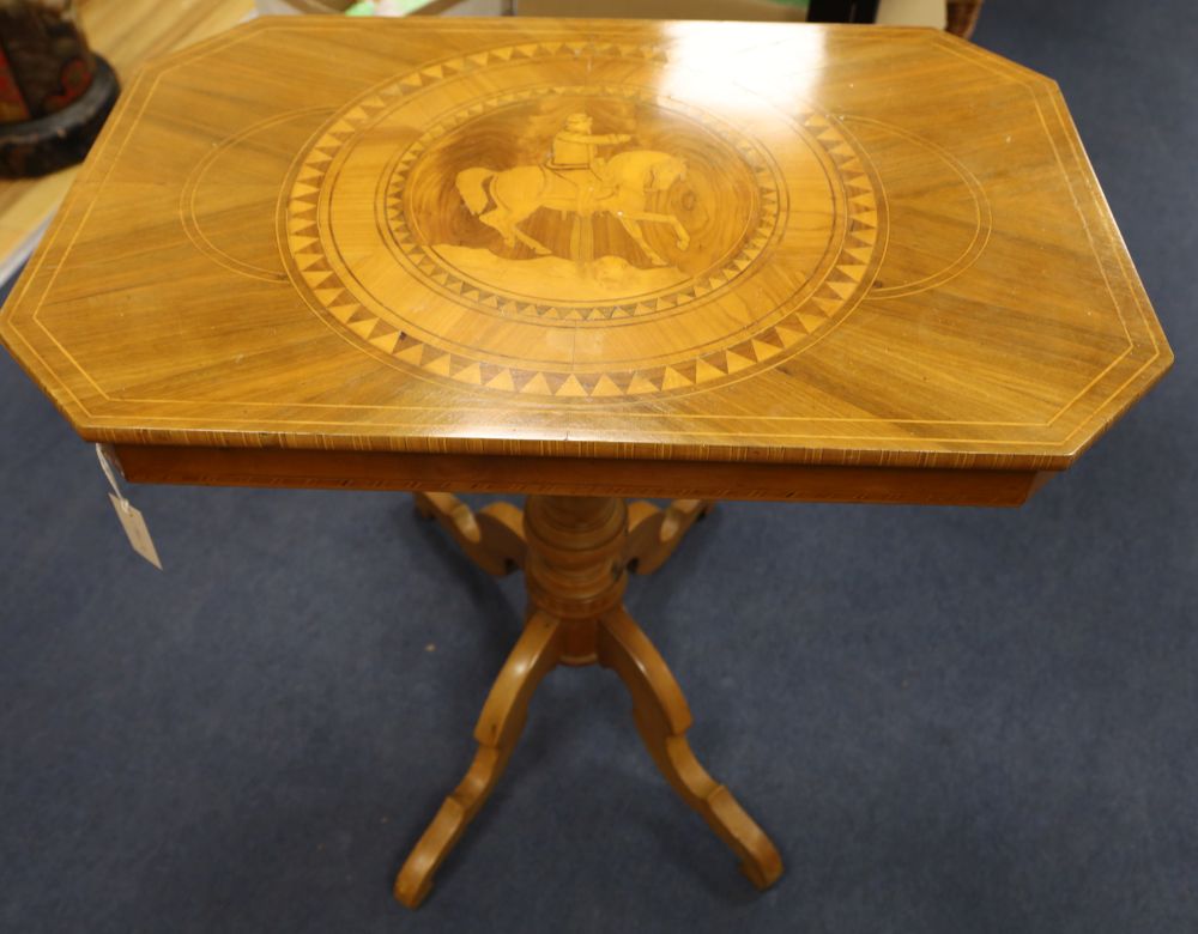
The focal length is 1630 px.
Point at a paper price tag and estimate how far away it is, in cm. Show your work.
Pixel: (129, 516)
Opposite edges: (96, 446), (159, 570)
Apparent span = √((159 - 96)² + (570 - 446)²) = 139 px
Actual span ≈ 8.0 cm
Depth = focal length · actual span / apparent span = 1630 · 8.0 / 139 = 93.8 cm
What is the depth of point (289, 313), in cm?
90.7
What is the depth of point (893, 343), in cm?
89.3
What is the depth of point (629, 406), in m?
0.857
